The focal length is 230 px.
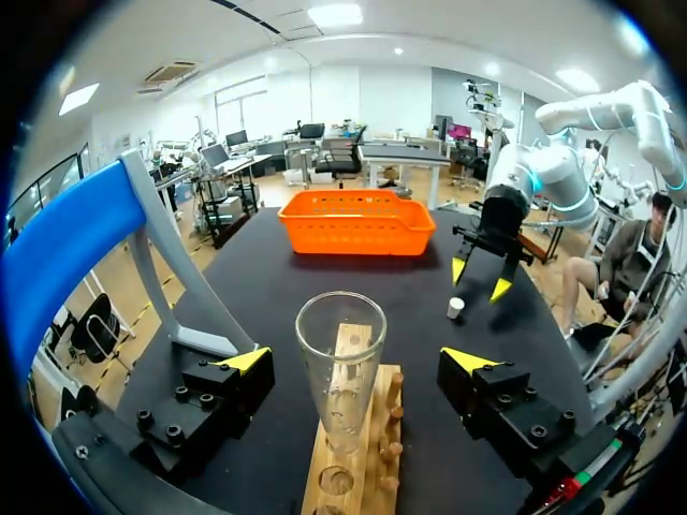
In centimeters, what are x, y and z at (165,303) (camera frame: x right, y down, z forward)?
(-25.9, 4.7, 23.1)

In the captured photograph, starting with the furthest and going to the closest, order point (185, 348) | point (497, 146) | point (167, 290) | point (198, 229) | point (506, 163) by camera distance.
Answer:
1. point (198, 229)
2. point (497, 146)
3. point (167, 290)
4. point (506, 163)
5. point (185, 348)

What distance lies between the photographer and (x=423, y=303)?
1.122 feet

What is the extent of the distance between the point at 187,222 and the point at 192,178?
1567 millimetres

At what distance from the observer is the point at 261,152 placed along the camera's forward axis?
444.0 cm

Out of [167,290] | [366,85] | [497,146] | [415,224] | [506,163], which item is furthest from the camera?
[366,85]

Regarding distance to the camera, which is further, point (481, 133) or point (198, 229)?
point (481, 133)

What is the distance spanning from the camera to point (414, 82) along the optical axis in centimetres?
357.7

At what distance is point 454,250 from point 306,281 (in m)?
0.315

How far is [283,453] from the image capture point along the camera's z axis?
168mm

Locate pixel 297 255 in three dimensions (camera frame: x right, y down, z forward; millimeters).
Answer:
(-113, -26, 447)

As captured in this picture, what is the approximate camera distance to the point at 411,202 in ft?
1.642

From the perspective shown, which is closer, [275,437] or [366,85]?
[275,437]

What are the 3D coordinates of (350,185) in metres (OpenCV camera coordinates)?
(-0.061, -1.233, 3.201)

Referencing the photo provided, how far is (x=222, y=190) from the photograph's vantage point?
2368 millimetres

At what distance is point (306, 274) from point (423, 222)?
262 millimetres

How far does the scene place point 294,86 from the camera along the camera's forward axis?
3.769m

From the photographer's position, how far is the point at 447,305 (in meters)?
0.335

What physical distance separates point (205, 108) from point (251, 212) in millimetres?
4649

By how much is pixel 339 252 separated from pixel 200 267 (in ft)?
6.167

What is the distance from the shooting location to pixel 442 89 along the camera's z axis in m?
3.619

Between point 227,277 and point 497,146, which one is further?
point 497,146

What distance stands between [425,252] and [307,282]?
24.3 centimetres
